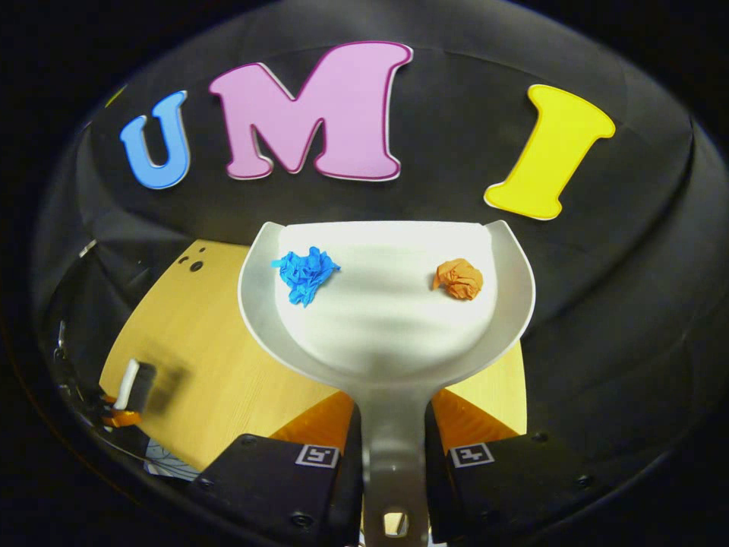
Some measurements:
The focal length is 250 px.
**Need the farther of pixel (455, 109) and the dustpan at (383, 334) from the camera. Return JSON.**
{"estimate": "pixel (455, 109)"}

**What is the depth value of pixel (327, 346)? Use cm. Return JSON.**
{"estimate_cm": 15.9}

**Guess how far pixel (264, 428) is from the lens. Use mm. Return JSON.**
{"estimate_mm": 324}

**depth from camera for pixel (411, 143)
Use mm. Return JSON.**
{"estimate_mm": 278}

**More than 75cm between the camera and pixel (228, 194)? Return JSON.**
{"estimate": false}

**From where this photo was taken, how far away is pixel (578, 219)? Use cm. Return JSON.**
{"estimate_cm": 27.8}

